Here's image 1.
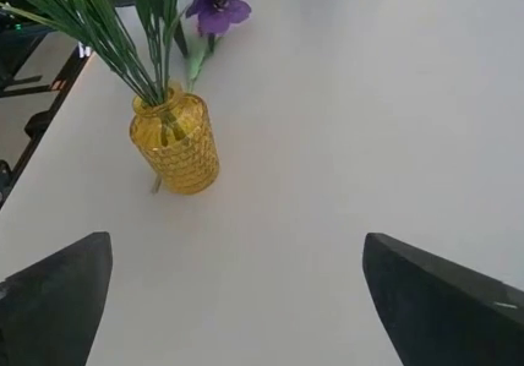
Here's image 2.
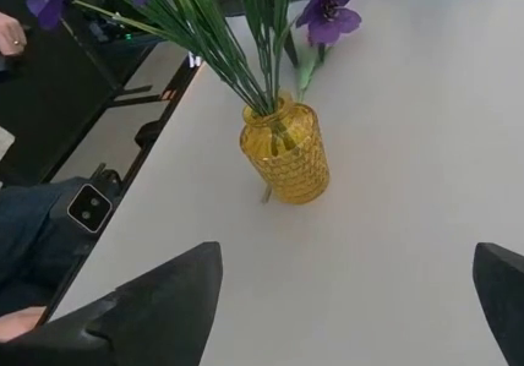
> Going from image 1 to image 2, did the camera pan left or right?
Left
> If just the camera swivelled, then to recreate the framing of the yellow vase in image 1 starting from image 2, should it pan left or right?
Right
